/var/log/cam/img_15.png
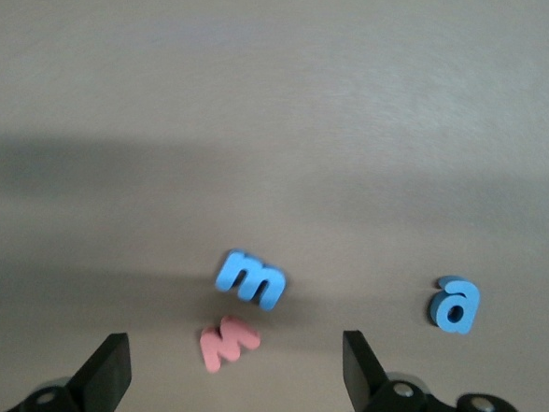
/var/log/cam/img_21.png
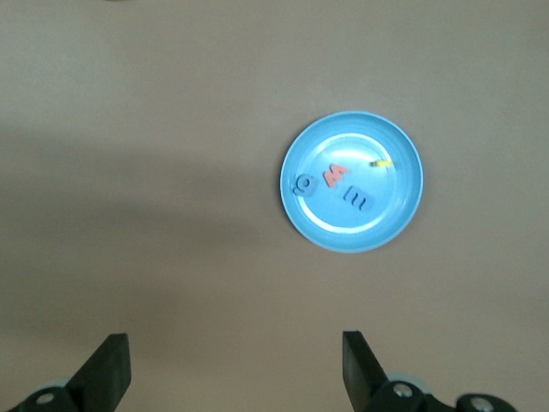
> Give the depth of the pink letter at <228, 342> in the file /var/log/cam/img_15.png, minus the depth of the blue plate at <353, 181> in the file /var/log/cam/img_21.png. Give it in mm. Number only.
-310
